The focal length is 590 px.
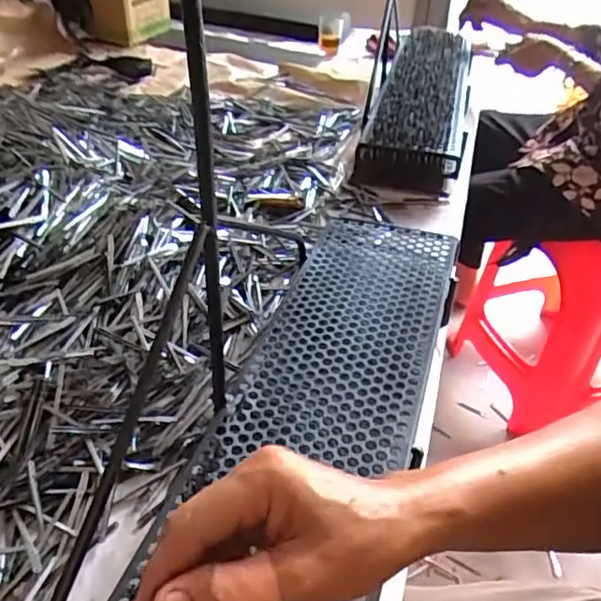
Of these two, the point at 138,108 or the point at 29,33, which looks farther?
the point at 29,33

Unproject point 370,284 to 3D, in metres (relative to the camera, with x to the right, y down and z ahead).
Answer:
(0.068, -0.016, 0.580)

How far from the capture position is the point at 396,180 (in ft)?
2.94

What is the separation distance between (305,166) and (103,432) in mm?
558

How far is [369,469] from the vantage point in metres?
0.41

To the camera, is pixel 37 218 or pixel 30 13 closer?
pixel 37 218

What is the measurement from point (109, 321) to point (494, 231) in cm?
83.4

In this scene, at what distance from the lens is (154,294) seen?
0.60 metres

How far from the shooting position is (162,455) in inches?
18.71

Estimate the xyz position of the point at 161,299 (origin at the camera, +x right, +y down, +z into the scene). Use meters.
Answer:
(-0.139, -0.001, 0.590)

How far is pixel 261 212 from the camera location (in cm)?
77.0

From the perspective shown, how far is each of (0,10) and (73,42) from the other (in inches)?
6.59

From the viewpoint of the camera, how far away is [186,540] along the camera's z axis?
0.25 m

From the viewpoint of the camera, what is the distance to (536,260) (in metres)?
1.49

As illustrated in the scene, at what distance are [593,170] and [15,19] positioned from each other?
1.18m

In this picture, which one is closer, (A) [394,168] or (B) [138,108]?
(A) [394,168]

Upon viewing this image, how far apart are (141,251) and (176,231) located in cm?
6.8

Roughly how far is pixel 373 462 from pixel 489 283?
1072mm

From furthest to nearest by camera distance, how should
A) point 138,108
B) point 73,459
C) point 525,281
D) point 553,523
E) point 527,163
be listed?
point 525,281 → point 527,163 → point 138,108 → point 73,459 → point 553,523

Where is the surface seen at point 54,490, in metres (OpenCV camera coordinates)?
(-0.182, 0.140, 0.438)

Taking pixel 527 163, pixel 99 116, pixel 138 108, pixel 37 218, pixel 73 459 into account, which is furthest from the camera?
pixel 527 163

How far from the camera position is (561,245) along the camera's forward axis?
3.613 ft

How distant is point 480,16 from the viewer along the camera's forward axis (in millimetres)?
1277
